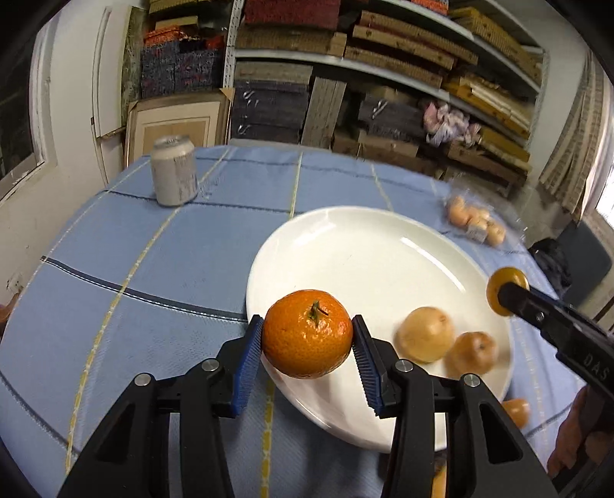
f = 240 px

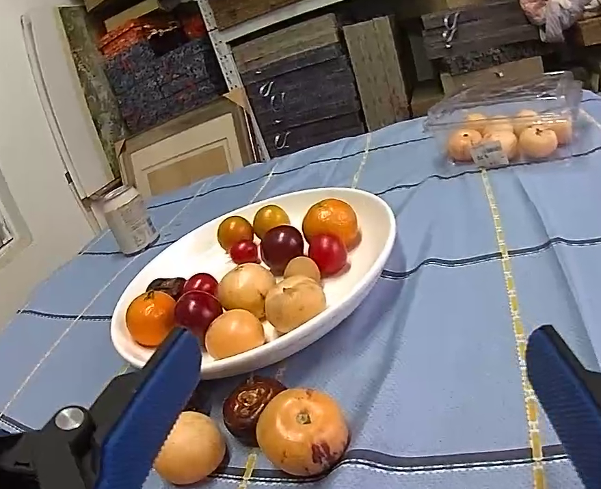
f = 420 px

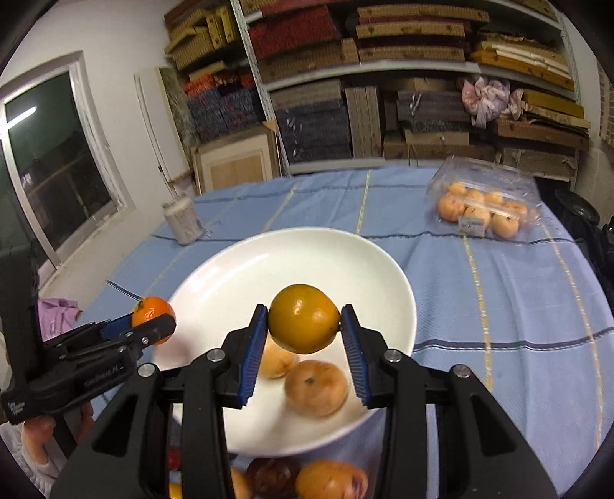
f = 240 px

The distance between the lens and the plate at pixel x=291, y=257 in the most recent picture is 299 mm.
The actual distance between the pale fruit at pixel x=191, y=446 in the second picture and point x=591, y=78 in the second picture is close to 1461 mm.
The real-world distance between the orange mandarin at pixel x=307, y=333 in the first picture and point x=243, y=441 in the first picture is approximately 100 mm.
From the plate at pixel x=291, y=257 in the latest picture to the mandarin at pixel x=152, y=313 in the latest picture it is 180 mm.
